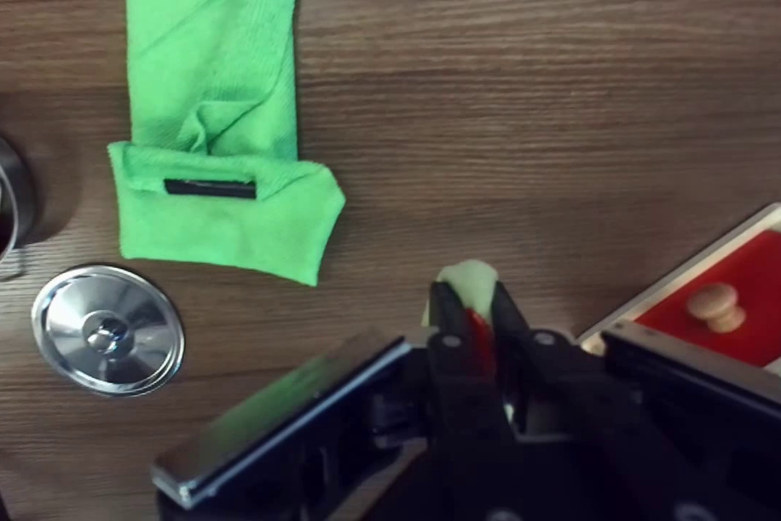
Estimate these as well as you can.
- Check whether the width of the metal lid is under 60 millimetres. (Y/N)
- N
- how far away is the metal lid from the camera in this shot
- 349 millimetres
